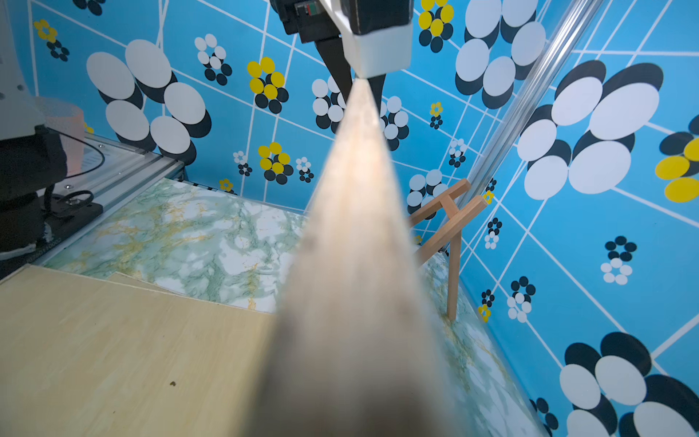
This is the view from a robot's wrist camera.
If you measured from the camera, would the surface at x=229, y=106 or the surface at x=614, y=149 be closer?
The surface at x=614, y=149.

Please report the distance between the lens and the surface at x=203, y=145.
54.7 centimetres.

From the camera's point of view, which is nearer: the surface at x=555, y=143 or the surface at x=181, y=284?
The surface at x=181, y=284.

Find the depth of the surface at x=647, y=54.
40.2 centimetres.

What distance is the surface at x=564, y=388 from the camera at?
39.4 centimetres.

